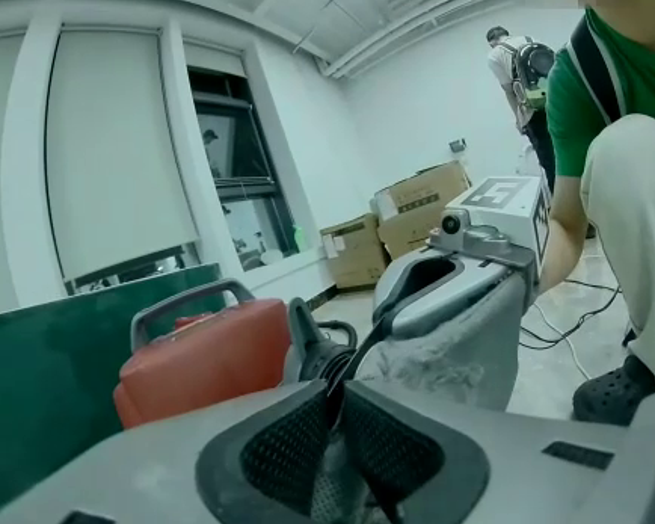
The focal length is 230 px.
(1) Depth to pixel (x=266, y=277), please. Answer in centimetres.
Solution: 143.3 centimetres
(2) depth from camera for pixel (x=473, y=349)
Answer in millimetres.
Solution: 121 millimetres
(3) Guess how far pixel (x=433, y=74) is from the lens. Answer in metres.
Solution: 2.138 metres
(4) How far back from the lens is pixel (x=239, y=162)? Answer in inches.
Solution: 70.6 inches
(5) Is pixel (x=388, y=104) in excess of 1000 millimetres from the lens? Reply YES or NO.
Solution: YES
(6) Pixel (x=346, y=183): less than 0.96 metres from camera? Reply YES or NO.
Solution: NO
